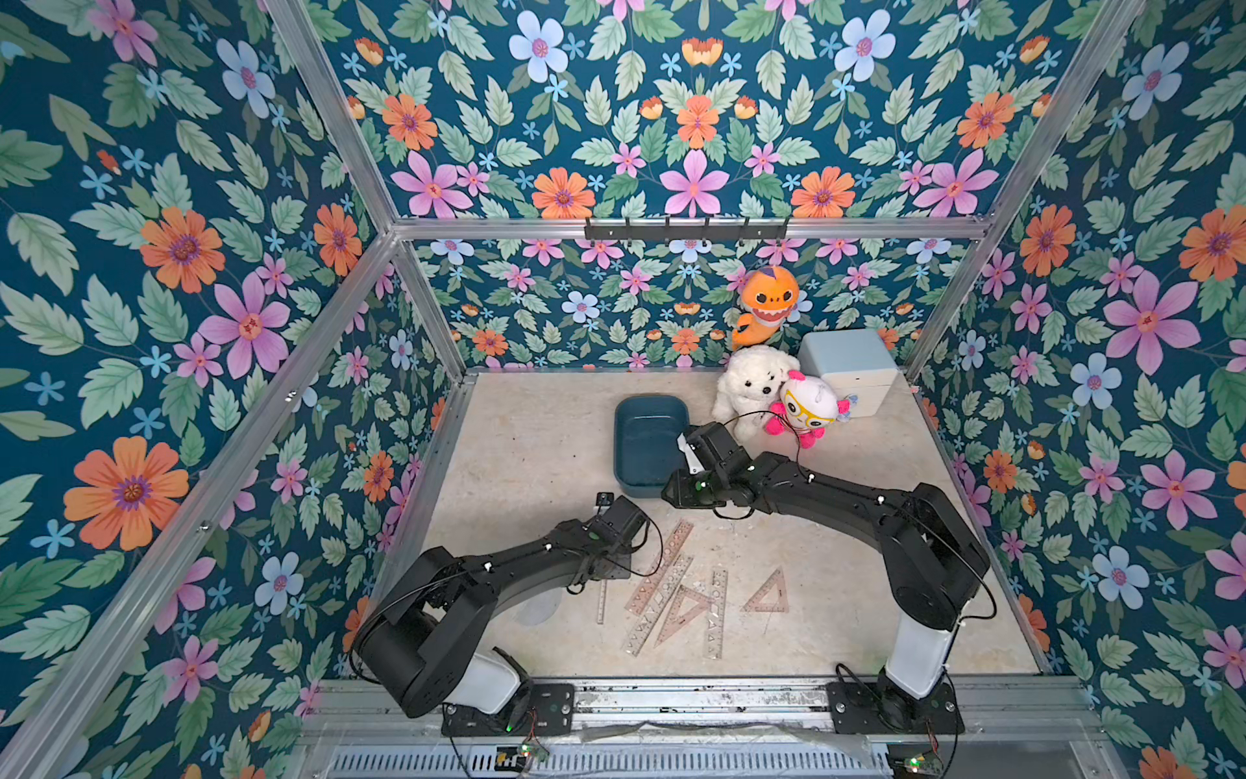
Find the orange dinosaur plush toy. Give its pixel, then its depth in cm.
(771, 293), 98.3 cm
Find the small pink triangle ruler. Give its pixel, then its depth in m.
(771, 596), 0.873 m
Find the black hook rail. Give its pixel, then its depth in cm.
(627, 232), 93.5 cm
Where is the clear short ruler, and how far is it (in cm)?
(718, 593), 87.3 cm
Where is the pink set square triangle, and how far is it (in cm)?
(688, 604), 86.1 cm
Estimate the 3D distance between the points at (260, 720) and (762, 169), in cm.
118.0
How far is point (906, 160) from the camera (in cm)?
87.0
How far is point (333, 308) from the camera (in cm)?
78.2
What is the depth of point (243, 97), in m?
0.642
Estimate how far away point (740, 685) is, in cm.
78.3
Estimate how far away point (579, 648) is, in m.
0.820
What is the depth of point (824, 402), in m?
0.955
